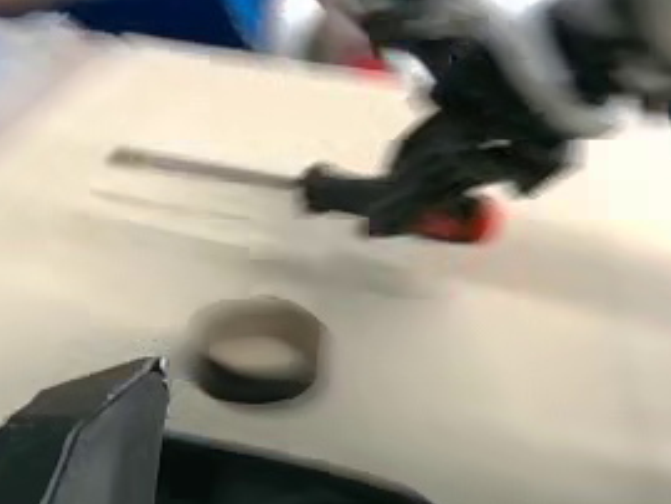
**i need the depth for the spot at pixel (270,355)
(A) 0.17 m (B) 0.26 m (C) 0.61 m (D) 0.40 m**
D

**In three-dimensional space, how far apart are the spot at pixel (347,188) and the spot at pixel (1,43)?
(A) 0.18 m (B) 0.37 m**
B

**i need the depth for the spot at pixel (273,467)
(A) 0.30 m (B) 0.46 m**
A

